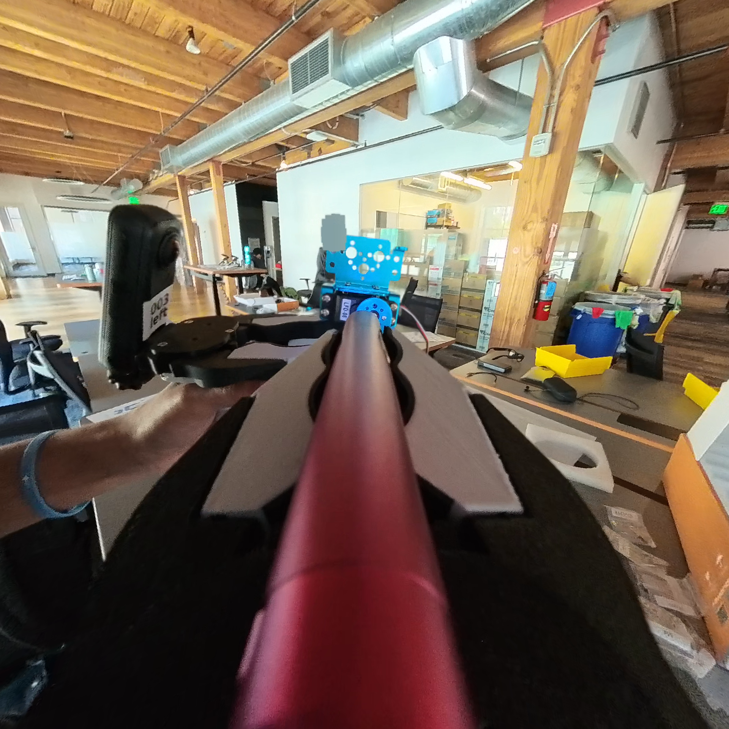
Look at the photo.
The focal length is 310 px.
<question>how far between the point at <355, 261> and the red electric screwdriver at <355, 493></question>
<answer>That's roughly 20.8 cm.</answer>
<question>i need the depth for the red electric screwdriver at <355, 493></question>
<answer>That's 5.2 cm.</answer>
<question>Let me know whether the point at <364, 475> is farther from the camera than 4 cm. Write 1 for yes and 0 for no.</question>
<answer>1</answer>
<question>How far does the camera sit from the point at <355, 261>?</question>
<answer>About 23.4 cm from the camera.</answer>
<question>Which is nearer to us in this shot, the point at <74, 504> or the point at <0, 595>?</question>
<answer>Pretty sure it's the point at <74, 504>.</answer>
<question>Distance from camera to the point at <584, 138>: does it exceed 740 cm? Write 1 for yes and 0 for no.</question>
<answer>0</answer>
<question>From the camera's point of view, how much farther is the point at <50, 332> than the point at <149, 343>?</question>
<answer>Looks like 389.5 cm.</answer>
